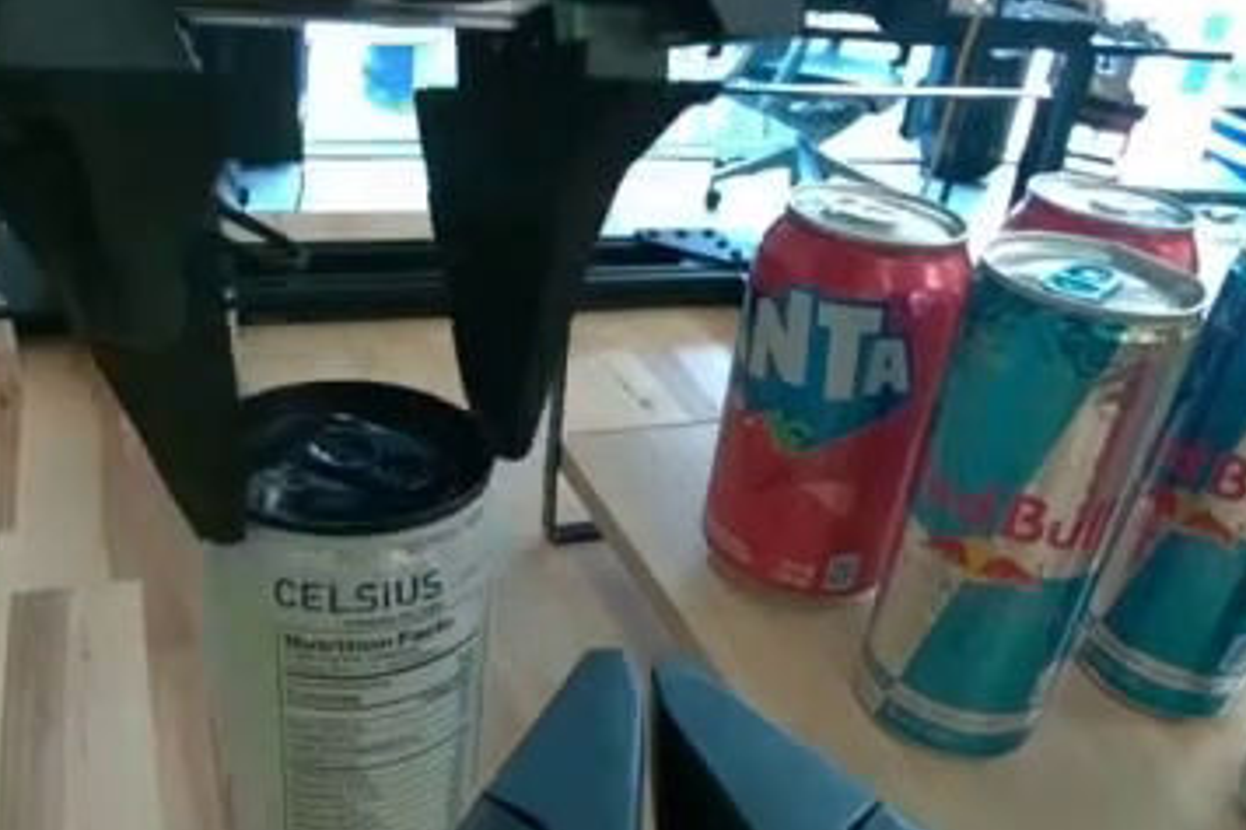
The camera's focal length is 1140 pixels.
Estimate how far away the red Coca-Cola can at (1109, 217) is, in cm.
34.7
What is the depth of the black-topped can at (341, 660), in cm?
20.7
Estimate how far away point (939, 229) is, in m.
0.325
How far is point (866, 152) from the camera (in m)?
3.638
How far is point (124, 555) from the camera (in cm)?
42.9
